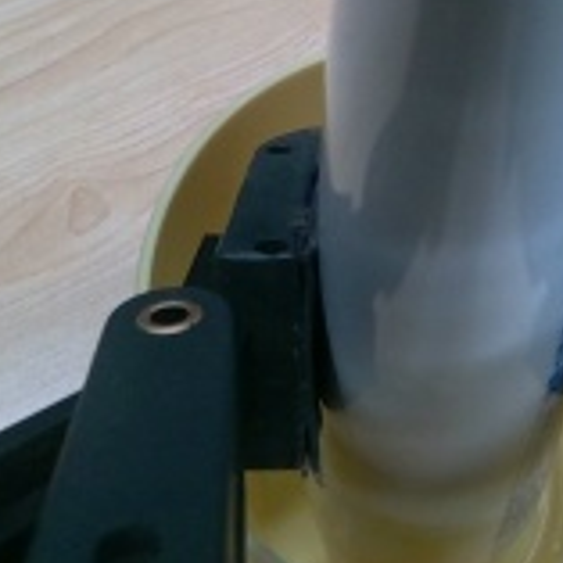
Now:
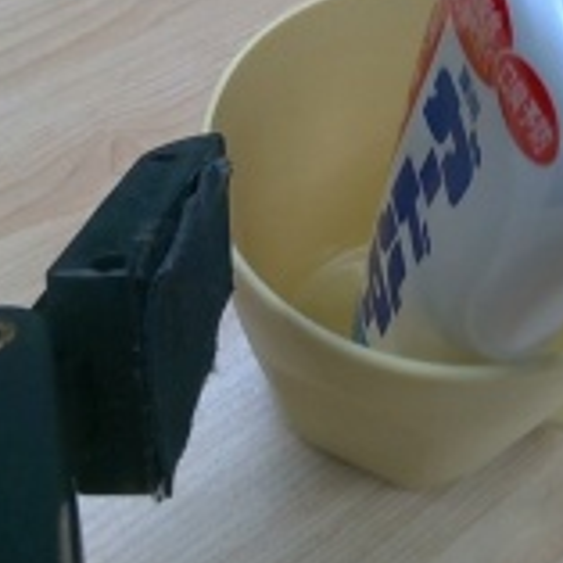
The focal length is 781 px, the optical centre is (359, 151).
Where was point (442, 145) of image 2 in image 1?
moved
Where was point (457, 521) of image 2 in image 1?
out of view
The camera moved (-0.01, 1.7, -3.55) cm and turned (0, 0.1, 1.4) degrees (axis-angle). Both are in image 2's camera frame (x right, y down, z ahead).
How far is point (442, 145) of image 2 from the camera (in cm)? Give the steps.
Match in image 1: it moved, so can't triangulate
Depth ≈ 10.7 cm
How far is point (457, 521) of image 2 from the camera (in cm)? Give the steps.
Match in image 1: out of view, so can't triangulate
Depth ≈ 19.3 cm
